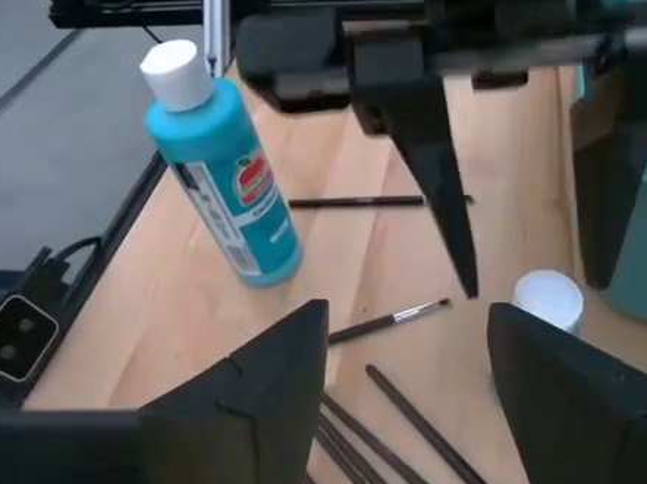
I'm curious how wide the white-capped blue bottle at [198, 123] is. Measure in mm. about 45 mm
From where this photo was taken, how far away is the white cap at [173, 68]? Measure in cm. about 21.2 cm
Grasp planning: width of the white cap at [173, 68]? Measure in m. about 0.026 m
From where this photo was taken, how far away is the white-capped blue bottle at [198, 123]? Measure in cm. about 22.6 cm
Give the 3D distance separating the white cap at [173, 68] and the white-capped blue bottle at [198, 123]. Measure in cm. about 2.7 cm
